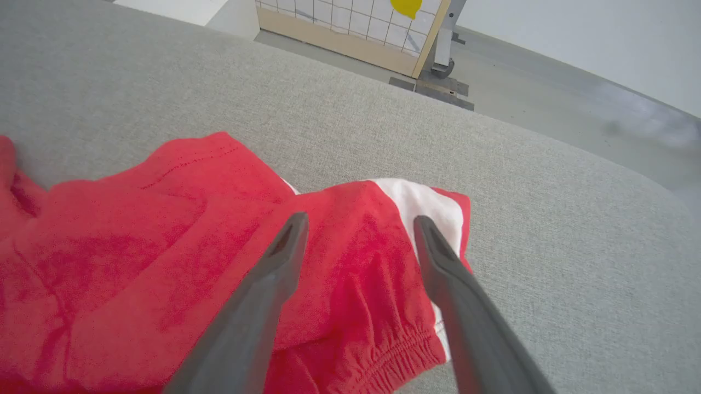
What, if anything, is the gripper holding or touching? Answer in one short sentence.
The gripper's fingers are open over a red and white garment and do not appear to be gripping it.

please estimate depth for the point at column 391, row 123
23.3 cm.

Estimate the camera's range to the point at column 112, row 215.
12.9 cm.

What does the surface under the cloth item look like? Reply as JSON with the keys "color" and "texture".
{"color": "grey", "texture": "fabric-like, slightly fuzzy"}

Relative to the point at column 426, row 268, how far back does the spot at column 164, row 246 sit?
4.3 cm.

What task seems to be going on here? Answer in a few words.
Handling or folding a garment

